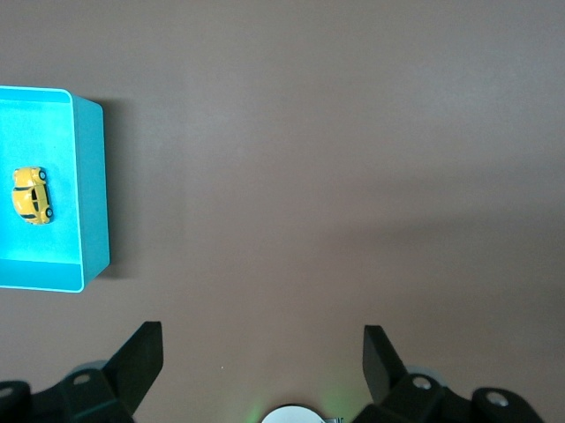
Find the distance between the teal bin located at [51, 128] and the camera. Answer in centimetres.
61.0
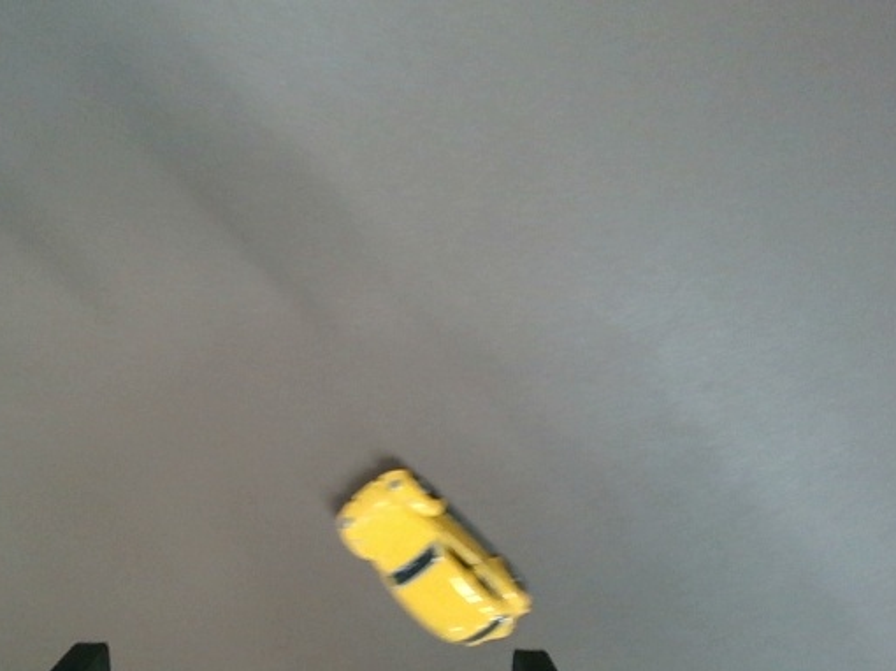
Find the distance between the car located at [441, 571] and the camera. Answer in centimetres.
31.6
